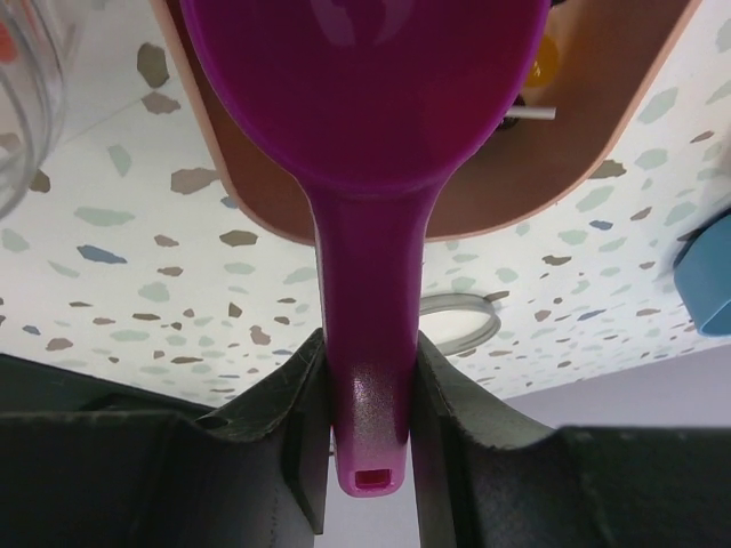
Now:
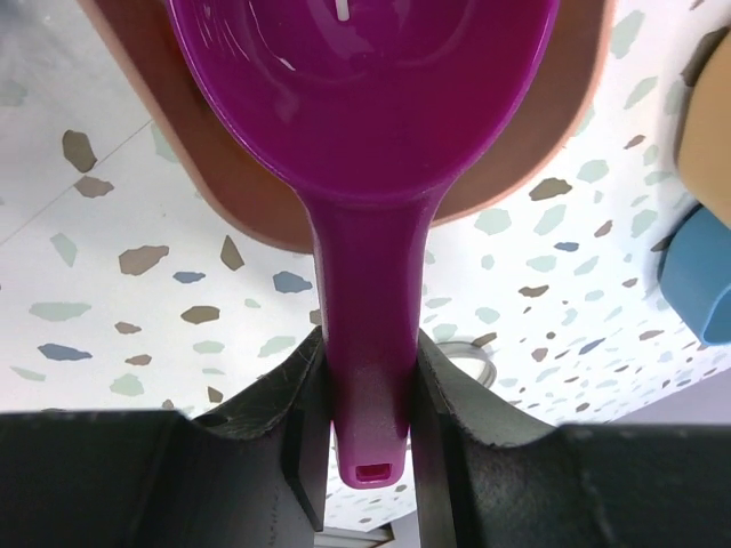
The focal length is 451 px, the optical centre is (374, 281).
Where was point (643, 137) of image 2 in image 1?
[712, 134]
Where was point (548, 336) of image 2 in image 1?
[555, 301]
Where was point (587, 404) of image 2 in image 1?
[569, 362]
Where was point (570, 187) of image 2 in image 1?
[624, 171]
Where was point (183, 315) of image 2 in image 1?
[221, 237]
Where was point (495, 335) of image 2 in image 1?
[507, 293]
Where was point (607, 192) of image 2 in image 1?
[657, 180]
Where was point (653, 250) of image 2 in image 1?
[679, 240]
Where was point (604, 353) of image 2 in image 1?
[600, 322]
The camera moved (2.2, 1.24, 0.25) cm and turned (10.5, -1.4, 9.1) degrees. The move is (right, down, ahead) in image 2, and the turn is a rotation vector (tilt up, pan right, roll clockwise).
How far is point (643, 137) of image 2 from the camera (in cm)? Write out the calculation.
In image 1: (712, 134)
Lens distortion: small
With the camera's turn undone = (712, 134) rotated by (-10.5, 1.4, -9.1) degrees = (691, 169)
Disparity in x = 691 - 643 = 48 px
Pixels from centre = 691 - 374 = 317 px
Depth = (focal length * move right - pixels from centre * move ahead) / disparity = (451 * 2.2 - 317 * 0.25) / 48 = (992.2 - 79.25) / 48 = 912.95 / 48 = 19.0 cm
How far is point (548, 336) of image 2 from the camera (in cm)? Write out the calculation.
In image 1: (555, 301)
Lens distortion: small
With the camera's turn undone = (555, 301) rotated by (-10.5, 1.4, -9.1) degrees = (579, 355)
Disparity in x = 579 - 548 = 31 px
Pixels from centre = 579 - 374 = 205 px
Depth = (focal length * move right - pixels from centre * move ahead) / disparity = (451 * 2.2 - 205 * 0.25) / 31 = (992.2 - 51.25) / 31 = 940.95 / 31 = 30.4 cm
